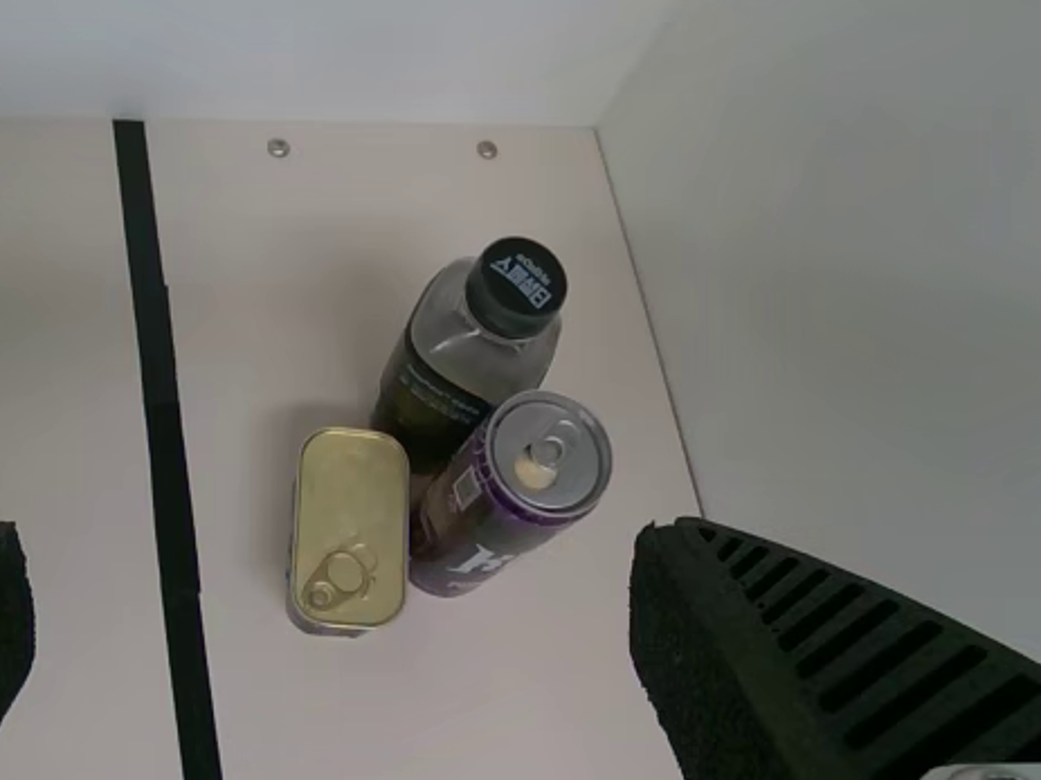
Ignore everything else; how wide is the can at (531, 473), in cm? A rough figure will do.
about 5 cm
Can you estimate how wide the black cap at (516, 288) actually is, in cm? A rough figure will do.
about 4 cm
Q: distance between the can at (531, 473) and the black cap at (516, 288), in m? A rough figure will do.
about 0.08 m
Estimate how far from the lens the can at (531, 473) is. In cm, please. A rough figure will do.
about 35 cm
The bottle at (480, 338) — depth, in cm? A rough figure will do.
about 38 cm
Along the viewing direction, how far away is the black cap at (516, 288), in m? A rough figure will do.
about 0.36 m
